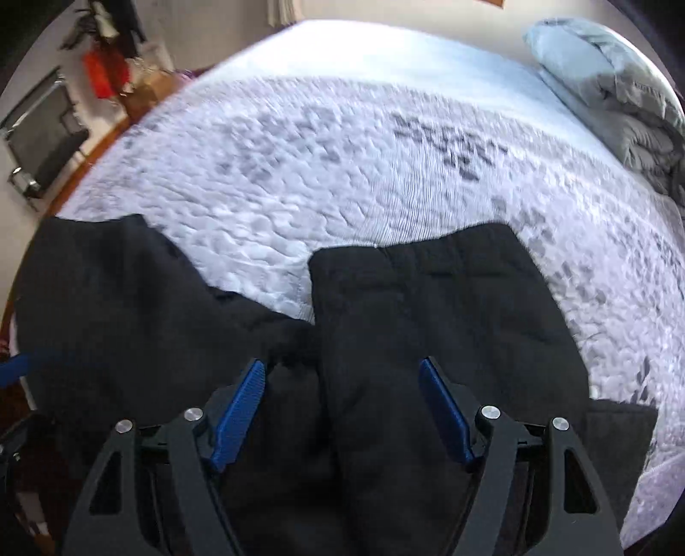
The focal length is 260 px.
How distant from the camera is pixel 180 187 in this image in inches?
9.98

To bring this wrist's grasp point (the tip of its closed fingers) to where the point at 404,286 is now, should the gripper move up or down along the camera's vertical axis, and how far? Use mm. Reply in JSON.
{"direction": "up", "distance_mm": 40}

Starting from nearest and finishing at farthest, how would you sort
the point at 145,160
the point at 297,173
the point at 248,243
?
the point at 248,243
the point at 297,173
the point at 145,160

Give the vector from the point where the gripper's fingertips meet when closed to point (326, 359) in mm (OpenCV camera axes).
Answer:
(-10, 4, 25)

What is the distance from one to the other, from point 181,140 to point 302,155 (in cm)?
22.8

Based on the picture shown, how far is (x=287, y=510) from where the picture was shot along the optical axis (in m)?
0.103

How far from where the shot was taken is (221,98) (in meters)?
0.384

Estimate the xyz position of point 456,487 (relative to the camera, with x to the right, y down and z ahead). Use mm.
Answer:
(63, 108, 105)

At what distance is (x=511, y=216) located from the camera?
233mm

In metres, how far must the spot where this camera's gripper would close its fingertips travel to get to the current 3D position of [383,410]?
0.037

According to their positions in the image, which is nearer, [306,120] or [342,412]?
[342,412]

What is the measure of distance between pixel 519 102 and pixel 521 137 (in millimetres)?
271

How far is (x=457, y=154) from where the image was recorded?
28.7 centimetres

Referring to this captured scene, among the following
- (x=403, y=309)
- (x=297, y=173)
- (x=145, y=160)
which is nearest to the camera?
(x=403, y=309)

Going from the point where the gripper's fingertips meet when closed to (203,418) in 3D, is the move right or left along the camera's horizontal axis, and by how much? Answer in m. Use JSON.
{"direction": "left", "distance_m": 0.045}

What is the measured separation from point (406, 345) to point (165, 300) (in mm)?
160

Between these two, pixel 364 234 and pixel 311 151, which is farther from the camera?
pixel 311 151

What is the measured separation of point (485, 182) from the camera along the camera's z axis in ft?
0.850

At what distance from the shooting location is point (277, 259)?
0.211 metres

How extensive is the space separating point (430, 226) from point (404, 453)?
0.189m

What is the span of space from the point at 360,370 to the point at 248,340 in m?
0.069

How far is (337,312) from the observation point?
17.1cm

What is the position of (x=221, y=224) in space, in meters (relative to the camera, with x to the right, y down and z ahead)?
(-0.115, -0.063, 0.226)

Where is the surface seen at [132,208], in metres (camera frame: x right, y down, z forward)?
(-0.265, -0.106, 0.243)

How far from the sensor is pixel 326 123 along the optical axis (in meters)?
0.312

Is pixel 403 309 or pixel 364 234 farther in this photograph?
pixel 364 234

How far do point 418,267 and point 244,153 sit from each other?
25.1 centimetres
